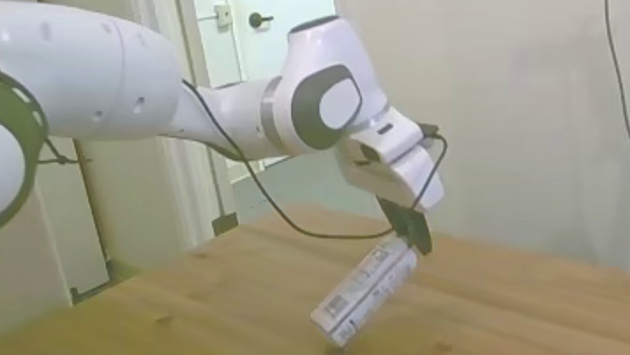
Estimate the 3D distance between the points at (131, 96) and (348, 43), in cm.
30.6
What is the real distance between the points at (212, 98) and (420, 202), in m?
0.27
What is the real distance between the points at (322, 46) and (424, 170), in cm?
18.9
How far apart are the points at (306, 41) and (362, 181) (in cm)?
23.9
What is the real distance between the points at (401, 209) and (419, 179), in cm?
9.9
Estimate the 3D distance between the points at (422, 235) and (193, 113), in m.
0.35
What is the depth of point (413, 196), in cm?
82.6
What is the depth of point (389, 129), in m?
0.83
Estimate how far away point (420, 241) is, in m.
0.93
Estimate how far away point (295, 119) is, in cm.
73.9
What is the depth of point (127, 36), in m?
0.57
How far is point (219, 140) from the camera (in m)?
0.80
